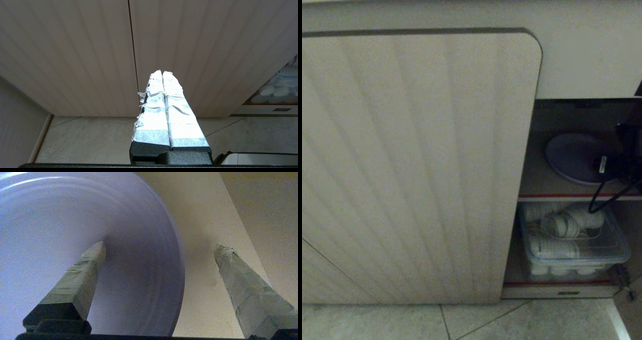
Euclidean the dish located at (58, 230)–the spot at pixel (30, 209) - 0.04 m.
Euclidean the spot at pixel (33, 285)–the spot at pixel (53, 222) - 0.07 m.
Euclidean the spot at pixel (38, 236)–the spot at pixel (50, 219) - 0.02 m.
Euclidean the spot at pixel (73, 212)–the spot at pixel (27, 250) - 0.06 m.
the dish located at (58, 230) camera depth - 0.17 m.
